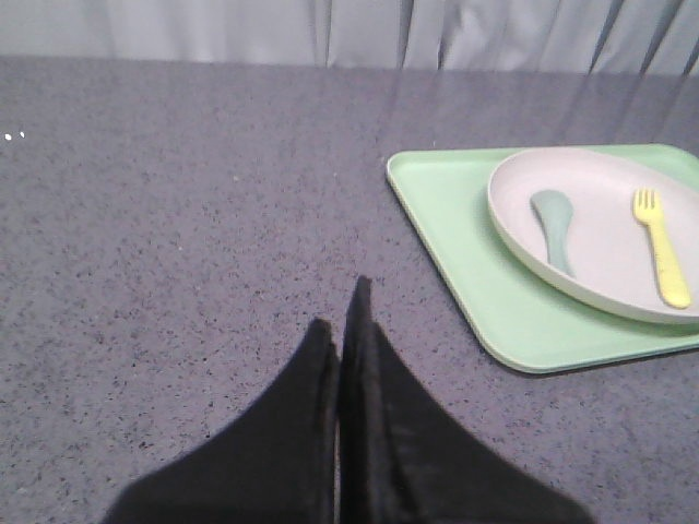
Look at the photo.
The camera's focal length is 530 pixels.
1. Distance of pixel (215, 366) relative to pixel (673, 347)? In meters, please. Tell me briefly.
It comes to 0.312 meters.
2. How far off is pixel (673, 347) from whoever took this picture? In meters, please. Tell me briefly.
It's 0.378 meters away.
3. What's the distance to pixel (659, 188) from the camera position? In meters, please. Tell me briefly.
The camera is 0.530 meters from pixel (659, 188).
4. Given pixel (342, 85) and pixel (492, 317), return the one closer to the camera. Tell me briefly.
Pixel (492, 317) is in front.
